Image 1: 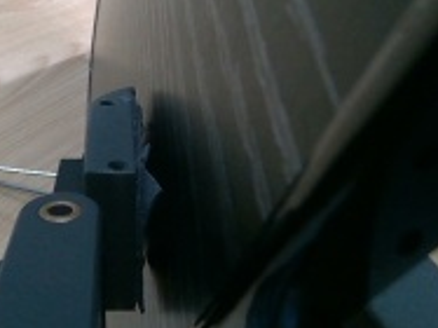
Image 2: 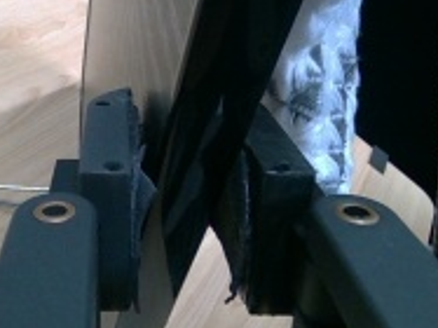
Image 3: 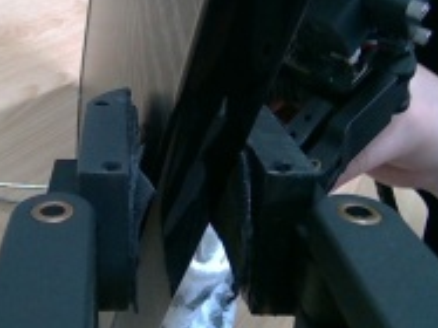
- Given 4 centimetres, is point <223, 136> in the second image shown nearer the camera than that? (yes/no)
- No
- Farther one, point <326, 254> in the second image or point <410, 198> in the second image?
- Point <410, 198> in the second image
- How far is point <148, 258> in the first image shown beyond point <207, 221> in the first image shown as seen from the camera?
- 3.0 centimetres
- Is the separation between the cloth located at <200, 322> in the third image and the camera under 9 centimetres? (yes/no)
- No
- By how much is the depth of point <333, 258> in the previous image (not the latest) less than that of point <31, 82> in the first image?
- 26.9 centimetres
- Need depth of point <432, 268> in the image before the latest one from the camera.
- 7.0 centimetres
